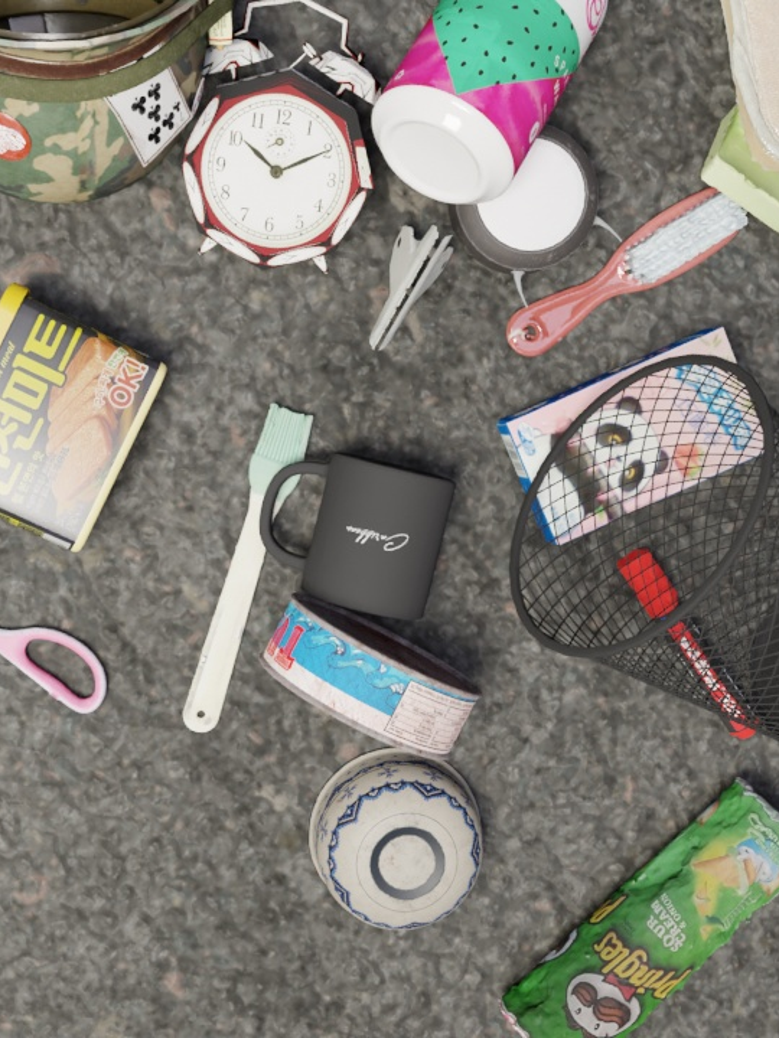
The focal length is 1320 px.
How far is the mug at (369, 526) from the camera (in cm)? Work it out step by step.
Endpoints: (260, 512), (439, 555)
True size ≈ 11.4 cm
Size in pixels = √((439 - 260)² + (555 - 512)²) = 184 px
Depth = focal length · true size / size in pixels = 1320 · 11.4 / 184 = 81.8 cm
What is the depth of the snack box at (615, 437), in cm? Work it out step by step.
Endpoints: (524, 486), (744, 389)
True size ≈ 15.4 cm
Size in pixels = √((744 - 524)² + (486 - 389)²) = 240 px
Depth = focal length · true size / size in pixels = 1320 · 15.4 / 240 = 84.7 cm
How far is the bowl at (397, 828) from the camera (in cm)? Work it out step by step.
Endpoints: (395, 748), (395, 929)
True size ≈ 11.6 cm
Size in pixels = 929 - 748 = 181 px
Depth = focal length · true size / size in pixels = 1320 · 11.6 / 181 = 84.6 cm
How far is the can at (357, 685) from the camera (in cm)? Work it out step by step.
Endpoints: (276, 627), (464, 725)
True size ≈ 12.8 cm
Size in pixels = √((464 - 276)² + (725 - 627)²) = 212 px
Depth = focal length · true size / size in pixels = 1320 · 12.8 / 212 = 79.7 cm
